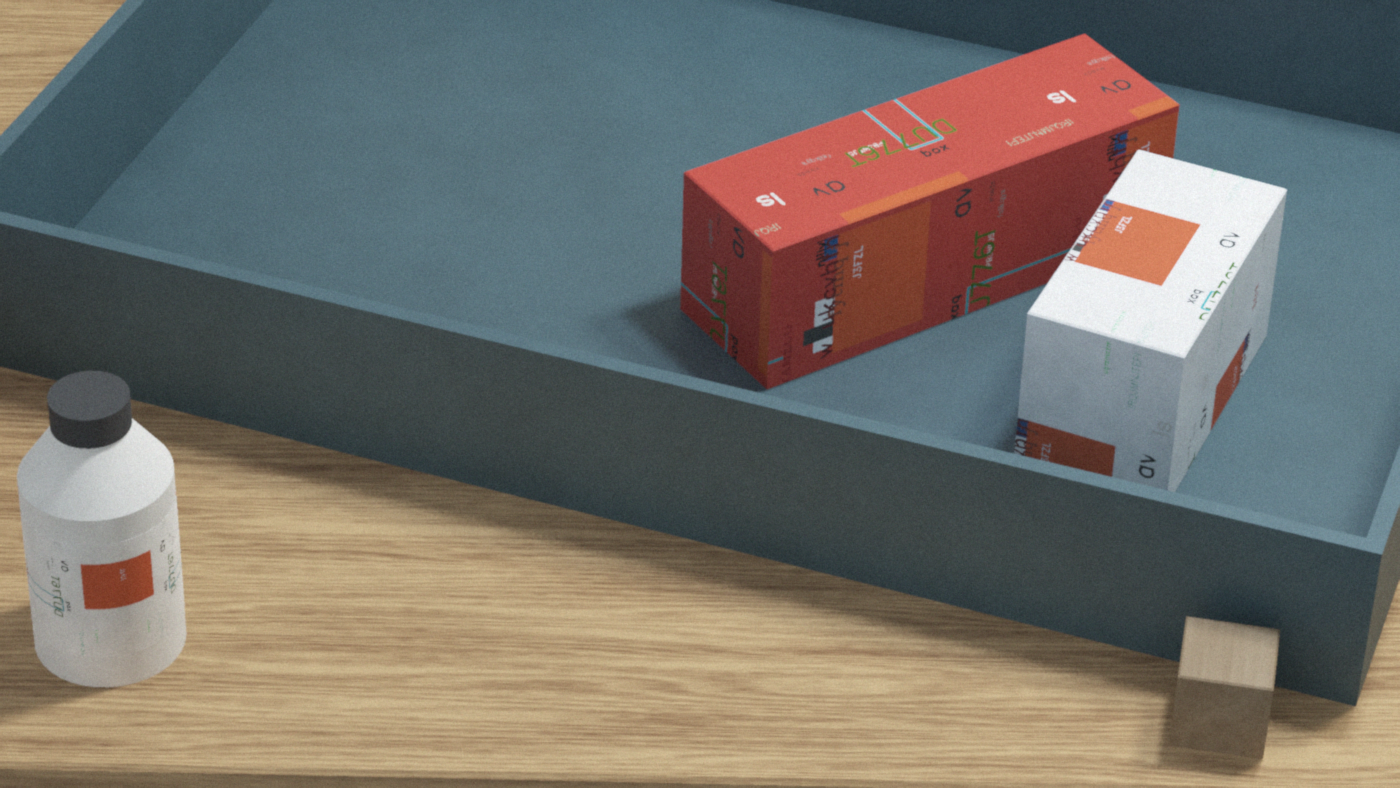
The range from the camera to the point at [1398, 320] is 1.65 m.
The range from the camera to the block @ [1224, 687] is 1.42 m.
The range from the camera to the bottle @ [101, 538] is 1.41 m.
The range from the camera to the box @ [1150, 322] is 1.52 m.
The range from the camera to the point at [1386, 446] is 1.58 m.
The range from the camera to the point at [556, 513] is 1.54 m.
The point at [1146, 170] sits 1.60 m from the camera.
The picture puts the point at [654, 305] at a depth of 1.65 m.
